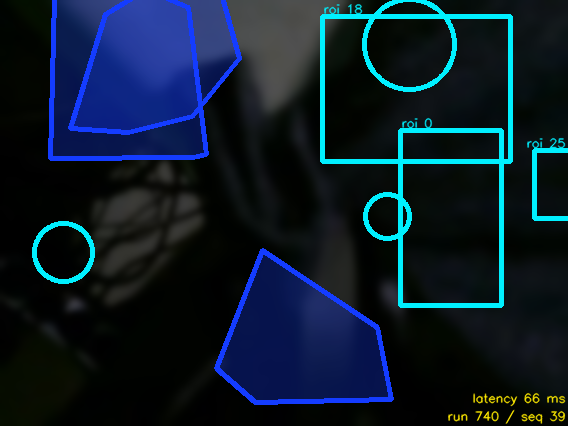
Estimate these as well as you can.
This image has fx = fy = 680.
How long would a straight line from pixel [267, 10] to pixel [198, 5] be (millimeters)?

roughly 12 mm

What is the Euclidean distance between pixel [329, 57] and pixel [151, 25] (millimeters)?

roughly 31 mm

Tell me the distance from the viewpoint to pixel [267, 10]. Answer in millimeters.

roughly 124 mm

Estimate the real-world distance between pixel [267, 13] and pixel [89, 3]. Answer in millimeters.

roughly 30 mm

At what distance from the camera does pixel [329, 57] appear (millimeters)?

roughly 125 mm

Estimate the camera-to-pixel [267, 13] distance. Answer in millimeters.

roughly 124 mm

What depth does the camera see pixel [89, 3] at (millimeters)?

roughly 117 mm

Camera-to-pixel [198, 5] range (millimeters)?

roughly 121 mm

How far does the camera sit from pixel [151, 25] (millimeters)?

roughly 119 mm

